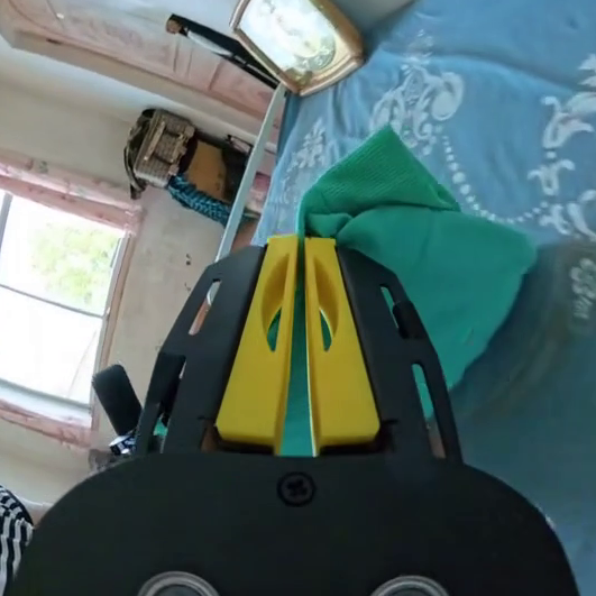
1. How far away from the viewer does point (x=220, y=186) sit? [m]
2.43
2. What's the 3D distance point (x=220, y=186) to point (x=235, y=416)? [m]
2.61
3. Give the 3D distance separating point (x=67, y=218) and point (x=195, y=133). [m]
1.68
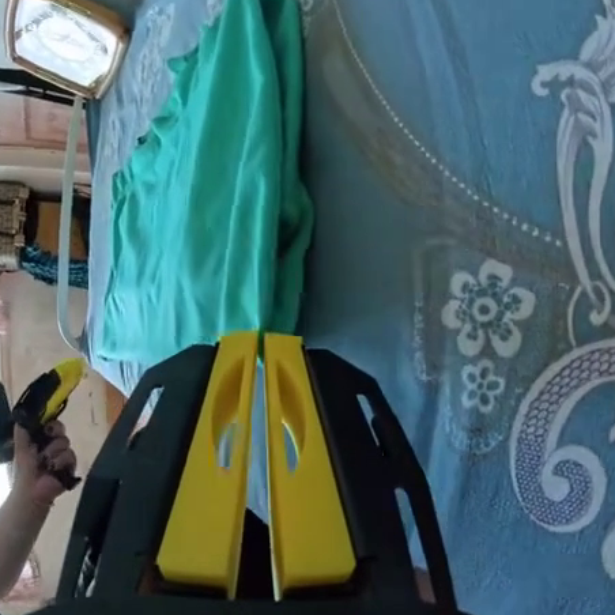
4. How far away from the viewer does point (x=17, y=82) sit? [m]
1.01
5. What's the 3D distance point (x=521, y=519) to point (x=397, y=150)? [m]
0.18
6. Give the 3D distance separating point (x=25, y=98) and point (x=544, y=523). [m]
2.02
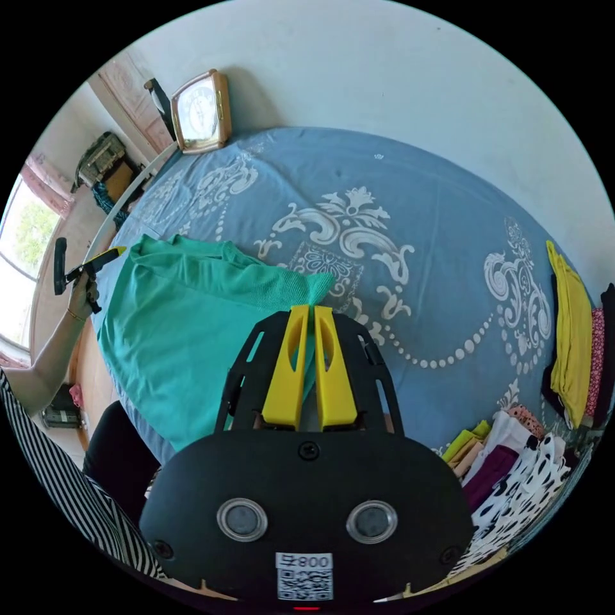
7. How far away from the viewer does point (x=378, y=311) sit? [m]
0.25
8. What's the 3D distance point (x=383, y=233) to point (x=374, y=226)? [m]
0.02
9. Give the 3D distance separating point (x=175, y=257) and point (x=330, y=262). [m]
0.34
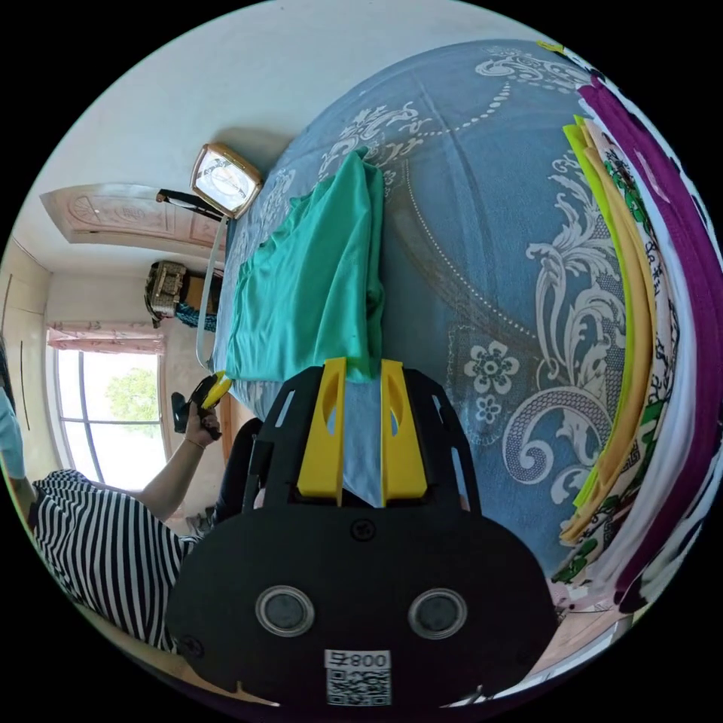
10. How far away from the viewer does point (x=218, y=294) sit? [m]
2.07
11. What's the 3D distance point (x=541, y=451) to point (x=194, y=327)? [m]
3.41
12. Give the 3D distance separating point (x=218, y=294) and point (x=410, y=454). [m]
2.80
